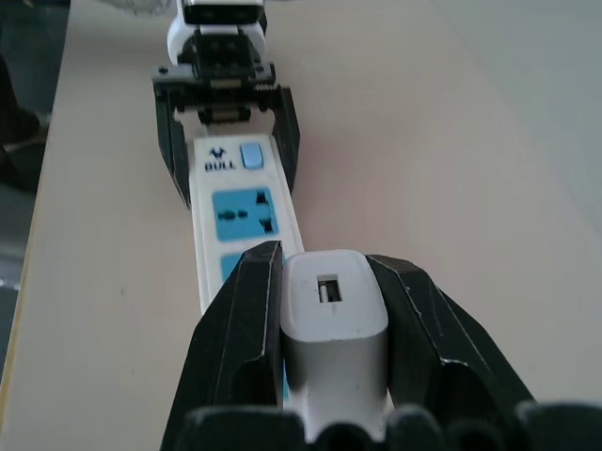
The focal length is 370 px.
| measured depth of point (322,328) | 7.4 centimetres |
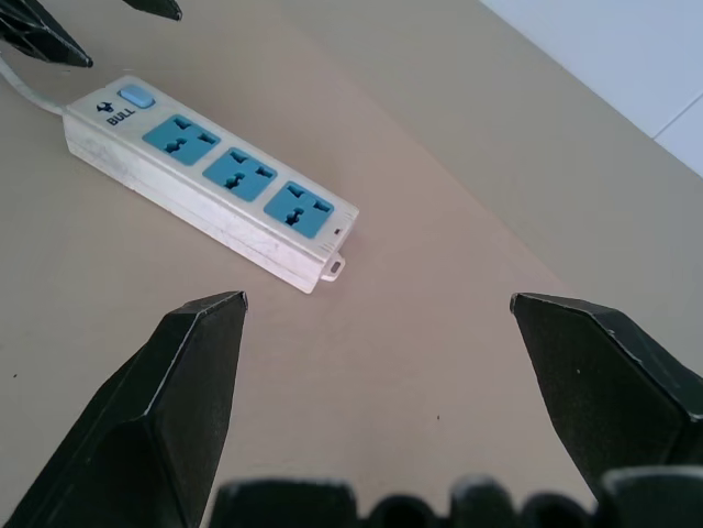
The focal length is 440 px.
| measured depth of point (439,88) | 49.1 centimetres |
